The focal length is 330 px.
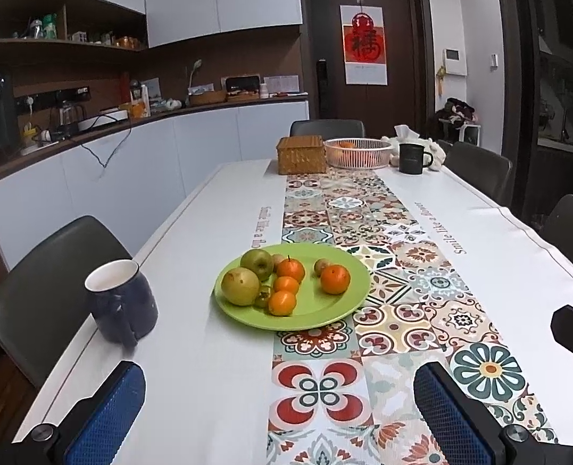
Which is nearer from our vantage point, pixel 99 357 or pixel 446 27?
pixel 99 357

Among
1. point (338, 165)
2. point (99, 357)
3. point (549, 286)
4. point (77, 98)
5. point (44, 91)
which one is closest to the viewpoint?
point (99, 357)

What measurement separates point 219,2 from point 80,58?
36.66 inches

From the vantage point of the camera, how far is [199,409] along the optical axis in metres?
0.287

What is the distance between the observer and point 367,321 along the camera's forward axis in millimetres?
397

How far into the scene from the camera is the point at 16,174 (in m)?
0.747

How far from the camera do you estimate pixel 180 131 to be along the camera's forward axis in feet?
6.838

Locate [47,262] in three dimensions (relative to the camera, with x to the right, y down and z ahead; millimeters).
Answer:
(-411, 40, 454)

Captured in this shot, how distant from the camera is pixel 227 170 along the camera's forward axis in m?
1.238

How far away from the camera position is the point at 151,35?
179.9cm

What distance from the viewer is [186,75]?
2.182m

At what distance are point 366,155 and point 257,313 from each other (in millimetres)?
824

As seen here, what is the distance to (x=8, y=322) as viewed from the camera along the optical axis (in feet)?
1.070

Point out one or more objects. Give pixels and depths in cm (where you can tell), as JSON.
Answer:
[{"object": "long table", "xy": [187, 389], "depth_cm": 31.2}, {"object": "apple", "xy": [257, 263]}, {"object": "blue mug", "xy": [122, 301], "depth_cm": 35.7}, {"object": "green plate", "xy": [336, 314], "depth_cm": 38.7}, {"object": "pear", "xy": [240, 286], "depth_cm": 40.4}]

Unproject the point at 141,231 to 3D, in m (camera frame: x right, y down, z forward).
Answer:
(-0.739, -0.016, 1.559)

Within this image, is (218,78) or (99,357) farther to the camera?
(218,78)

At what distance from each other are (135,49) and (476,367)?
2457mm

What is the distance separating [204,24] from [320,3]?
37.40 inches
